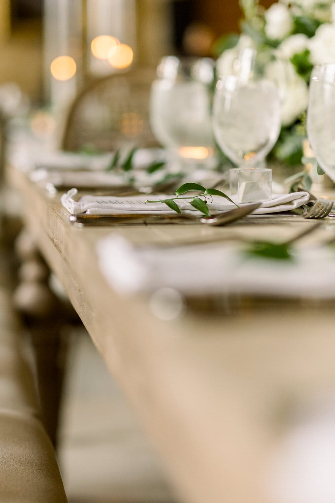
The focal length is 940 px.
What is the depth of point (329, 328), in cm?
66.9
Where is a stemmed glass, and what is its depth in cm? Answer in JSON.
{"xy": [248, 121], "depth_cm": 117.7}
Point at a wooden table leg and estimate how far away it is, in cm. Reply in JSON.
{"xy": [44, 327], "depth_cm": 182.8}
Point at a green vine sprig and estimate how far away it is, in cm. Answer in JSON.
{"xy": [194, 199], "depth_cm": 94.7}
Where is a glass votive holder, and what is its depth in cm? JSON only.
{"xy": [250, 184], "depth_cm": 102.6}
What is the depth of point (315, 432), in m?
0.578
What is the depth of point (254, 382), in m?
0.607
